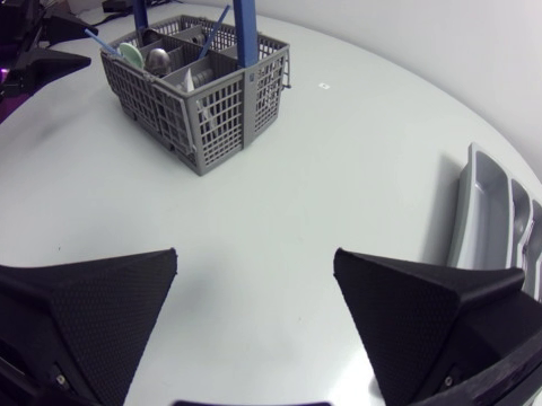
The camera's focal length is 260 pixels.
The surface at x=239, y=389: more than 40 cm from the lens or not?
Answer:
Nope
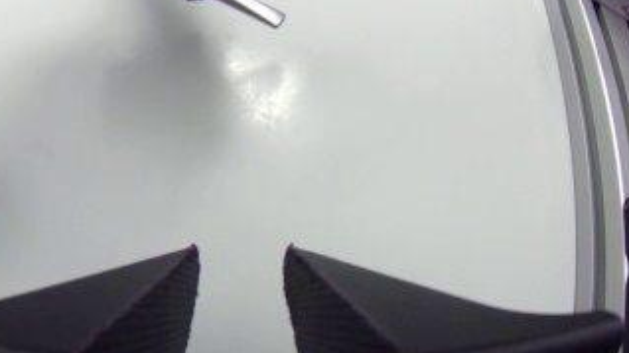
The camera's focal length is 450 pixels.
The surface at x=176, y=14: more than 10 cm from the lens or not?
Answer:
Yep
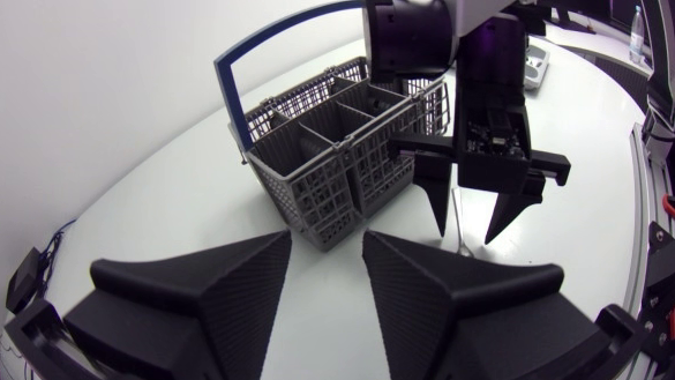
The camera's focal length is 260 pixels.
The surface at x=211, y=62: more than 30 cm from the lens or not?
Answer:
Yep
